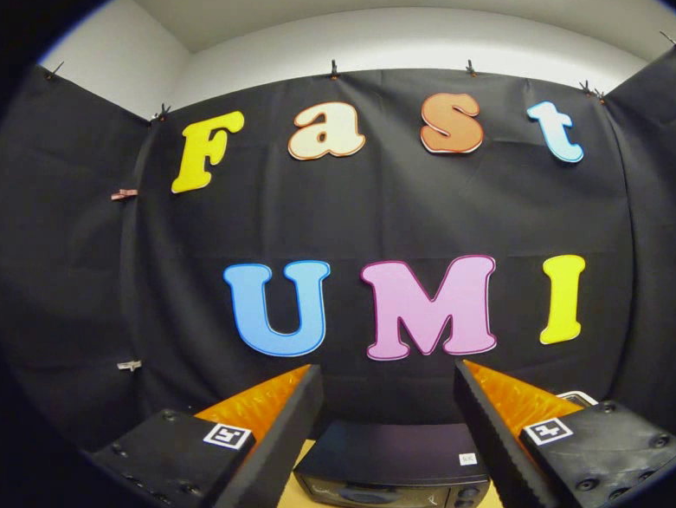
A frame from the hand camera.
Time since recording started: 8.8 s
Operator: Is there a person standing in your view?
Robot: No, there is no person in view.
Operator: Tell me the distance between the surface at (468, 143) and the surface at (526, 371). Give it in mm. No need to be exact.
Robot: Best guess: 808mm.
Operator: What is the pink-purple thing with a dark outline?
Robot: A letter M
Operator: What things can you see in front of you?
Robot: Colourful letters, black cloth, clips, a dark boxy appliance, gripper fingers
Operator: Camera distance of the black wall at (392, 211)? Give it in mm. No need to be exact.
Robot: Approximately 745mm.
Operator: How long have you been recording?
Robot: 8.8 s
